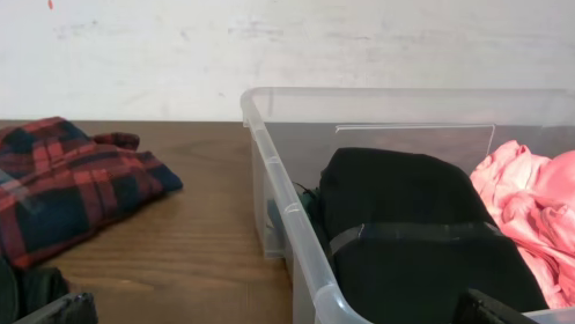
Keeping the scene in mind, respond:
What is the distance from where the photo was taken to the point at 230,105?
0.60m

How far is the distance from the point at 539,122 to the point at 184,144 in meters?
0.44

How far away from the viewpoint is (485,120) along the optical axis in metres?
0.41

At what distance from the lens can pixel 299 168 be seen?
0.40m

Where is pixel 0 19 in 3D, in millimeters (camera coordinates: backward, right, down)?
(-491, -388, -194)

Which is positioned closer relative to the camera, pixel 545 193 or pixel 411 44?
pixel 545 193

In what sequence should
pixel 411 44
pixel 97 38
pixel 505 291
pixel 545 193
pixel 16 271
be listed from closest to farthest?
pixel 505 291, pixel 16 271, pixel 545 193, pixel 97 38, pixel 411 44

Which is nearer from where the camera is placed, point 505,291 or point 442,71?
point 505,291

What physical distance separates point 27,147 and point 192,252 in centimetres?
21.1

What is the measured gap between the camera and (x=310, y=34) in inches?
22.33

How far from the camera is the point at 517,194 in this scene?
34.4 centimetres

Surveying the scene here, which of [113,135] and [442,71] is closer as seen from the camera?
[113,135]

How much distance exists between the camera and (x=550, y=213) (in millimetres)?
313

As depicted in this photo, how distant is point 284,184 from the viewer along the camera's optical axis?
218 millimetres

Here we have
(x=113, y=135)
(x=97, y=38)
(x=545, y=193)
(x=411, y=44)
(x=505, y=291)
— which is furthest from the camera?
(x=411, y=44)

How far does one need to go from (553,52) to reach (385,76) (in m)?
0.28

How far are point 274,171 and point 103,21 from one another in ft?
1.41

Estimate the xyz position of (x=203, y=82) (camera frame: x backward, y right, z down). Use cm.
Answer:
(-57.7, -13.1, -12.2)

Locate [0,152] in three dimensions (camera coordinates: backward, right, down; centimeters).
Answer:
(-36.9, -29.6, -1.0)

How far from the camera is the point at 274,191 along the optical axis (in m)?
0.21

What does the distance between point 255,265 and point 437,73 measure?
0.46 m

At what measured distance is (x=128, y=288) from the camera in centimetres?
30.5

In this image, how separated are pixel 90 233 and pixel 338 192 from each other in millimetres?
234
